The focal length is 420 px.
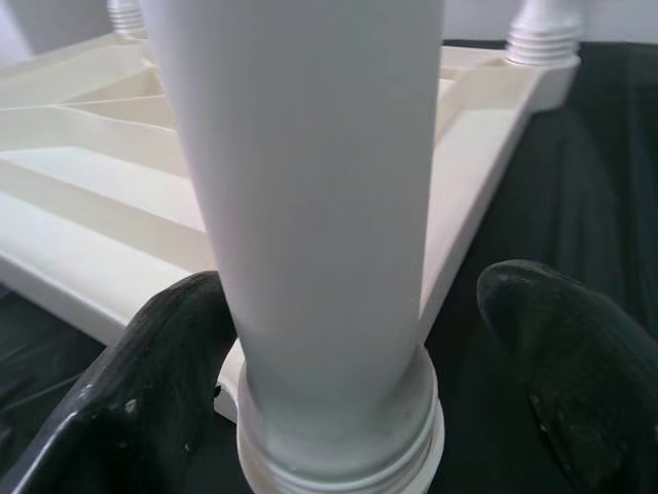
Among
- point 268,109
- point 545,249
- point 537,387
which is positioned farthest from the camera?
point 545,249

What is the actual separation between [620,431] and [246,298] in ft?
0.193

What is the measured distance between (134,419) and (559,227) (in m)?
0.201

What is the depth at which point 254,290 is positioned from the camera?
6.5cm

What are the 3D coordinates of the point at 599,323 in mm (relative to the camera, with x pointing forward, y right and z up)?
(66, 44, -13)

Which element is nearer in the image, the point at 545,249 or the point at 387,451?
the point at 387,451

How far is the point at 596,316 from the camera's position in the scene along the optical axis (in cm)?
6.7

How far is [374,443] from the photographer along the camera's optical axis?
0.080 metres

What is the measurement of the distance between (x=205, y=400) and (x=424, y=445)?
1.80 inches

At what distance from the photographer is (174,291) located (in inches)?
2.96

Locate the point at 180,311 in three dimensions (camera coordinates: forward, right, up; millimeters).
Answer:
(71, -25, -11)

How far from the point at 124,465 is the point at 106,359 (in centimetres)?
1.5

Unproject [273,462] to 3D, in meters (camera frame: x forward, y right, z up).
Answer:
(0.085, -0.011, -0.045)

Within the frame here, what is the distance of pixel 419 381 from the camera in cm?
8.6

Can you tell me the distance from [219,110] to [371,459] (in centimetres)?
6.8

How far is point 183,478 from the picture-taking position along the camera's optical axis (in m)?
0.066

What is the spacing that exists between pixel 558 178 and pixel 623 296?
90 millimetres

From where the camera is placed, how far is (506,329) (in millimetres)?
86

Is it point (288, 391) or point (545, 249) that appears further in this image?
point (545, 249)

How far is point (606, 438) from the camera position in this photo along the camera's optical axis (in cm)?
6.2

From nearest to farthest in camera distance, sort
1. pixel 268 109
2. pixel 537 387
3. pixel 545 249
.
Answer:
1. pixel 268 109
2. pixel 537 387
3. pixel 545 249

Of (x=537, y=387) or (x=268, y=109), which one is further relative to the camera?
(x=537, y=387)

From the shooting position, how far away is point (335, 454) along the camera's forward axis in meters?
0.078
